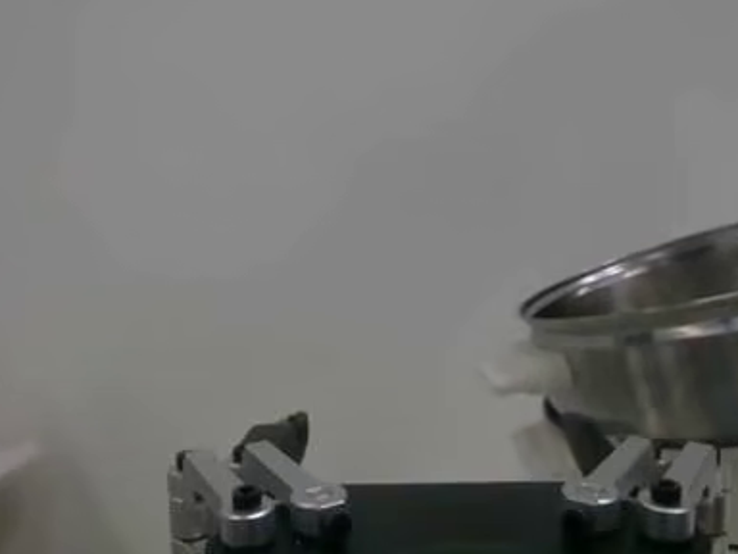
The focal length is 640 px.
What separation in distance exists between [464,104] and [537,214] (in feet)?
0.481

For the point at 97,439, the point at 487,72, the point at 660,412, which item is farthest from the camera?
the point at 97,439

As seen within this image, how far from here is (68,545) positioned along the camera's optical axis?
2.503ft

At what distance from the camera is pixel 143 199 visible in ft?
2.418

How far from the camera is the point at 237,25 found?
720 mm

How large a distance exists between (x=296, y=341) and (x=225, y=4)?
387 millimetres

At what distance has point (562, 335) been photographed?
1.210ft

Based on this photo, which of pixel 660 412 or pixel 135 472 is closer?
pixel 660 412

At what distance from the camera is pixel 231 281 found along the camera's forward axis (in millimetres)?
732

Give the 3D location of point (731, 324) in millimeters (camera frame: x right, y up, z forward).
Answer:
(172, -22, 291)

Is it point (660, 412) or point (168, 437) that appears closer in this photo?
point (660, 412)

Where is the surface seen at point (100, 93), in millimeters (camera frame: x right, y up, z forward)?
(-305, 209, 736)

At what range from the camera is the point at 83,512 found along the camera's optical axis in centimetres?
76.0

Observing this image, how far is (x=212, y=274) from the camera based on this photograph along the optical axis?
2.408ft

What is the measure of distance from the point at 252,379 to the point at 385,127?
0.323 m

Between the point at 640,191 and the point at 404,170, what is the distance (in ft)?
0.868

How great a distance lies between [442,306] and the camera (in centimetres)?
71.5

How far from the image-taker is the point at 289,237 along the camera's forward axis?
725 mm

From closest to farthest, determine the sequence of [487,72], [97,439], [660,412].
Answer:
1. [660,412]
2. [487,72]
3. [97,439]

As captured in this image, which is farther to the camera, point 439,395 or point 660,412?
point 439,395

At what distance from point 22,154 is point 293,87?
1.064 ft

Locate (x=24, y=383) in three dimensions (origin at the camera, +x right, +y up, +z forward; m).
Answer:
(-0.404, -0.125, 0.758)

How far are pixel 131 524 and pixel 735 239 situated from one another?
0.710 metres
